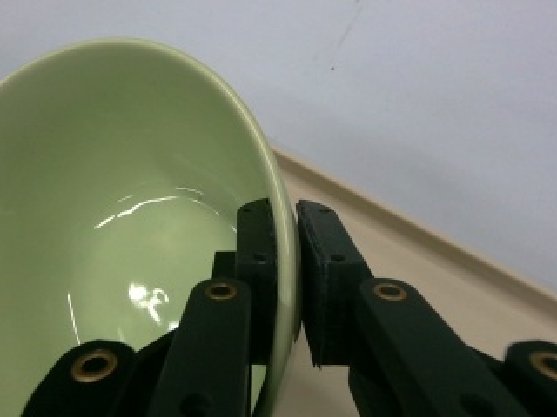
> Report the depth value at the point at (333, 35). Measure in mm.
Estimated at 244 mm.
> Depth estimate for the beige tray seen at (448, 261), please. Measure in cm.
Looks like 16.6 cm.
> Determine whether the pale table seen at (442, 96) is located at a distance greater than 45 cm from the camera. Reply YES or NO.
NO
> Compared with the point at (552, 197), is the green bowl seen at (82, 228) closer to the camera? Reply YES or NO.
YES
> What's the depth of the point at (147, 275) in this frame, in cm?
About 13.7 cm from the camera.
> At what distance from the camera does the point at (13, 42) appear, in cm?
29.7 cm, roughly.
